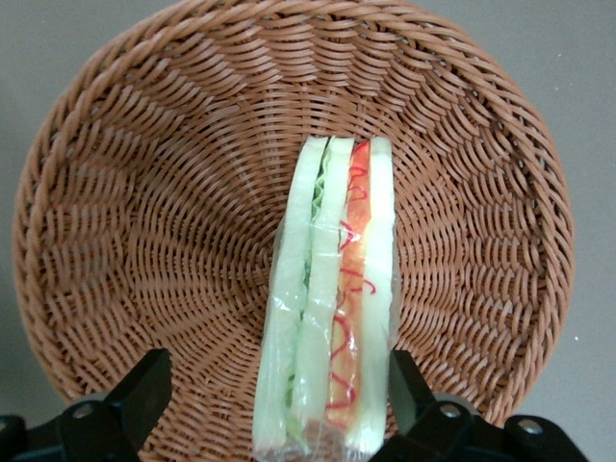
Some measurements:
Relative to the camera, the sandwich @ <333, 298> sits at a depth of 15.2 cm.
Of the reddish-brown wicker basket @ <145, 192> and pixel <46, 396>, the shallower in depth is the reddish-brown wicker basket @ <145, 192>.
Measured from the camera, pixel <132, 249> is 23.2 cm away.
